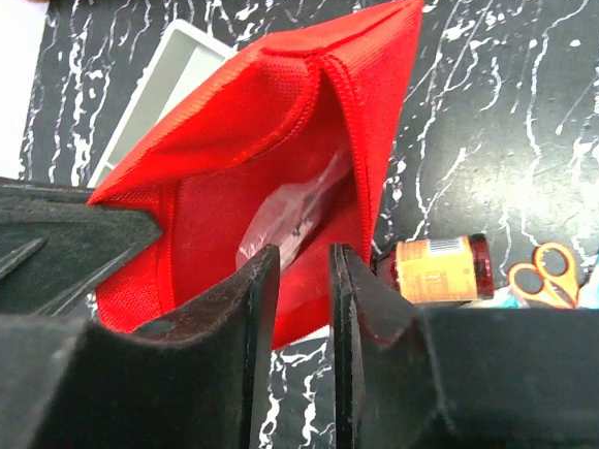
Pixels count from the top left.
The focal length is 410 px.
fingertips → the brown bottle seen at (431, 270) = 5.5 inches
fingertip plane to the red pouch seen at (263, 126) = 0.5 inches
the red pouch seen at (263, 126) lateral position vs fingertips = 0.4 inches left
